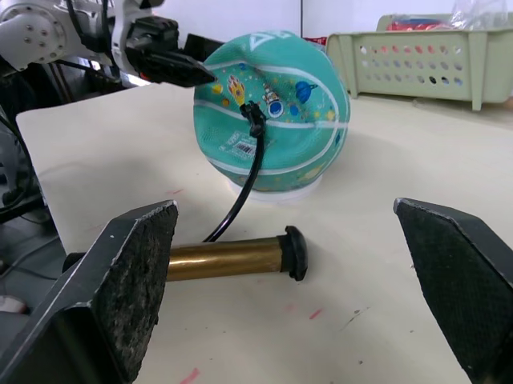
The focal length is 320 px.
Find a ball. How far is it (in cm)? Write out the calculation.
Pixel: (272, 120)
Endpoints: (271, 31), (271, 193)
Span in pixels = 193 − 31 = 162 px
True span ≈ 15.9 cm
Depth = focal length × true span ÷ span in pixels = 320 × 15.9 ÷ 162 = 31.4 cm
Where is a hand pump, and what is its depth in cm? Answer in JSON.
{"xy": [225, 258], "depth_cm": 25.3}
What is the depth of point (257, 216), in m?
0.330
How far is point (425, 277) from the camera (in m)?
0.086
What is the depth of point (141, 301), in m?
0.073
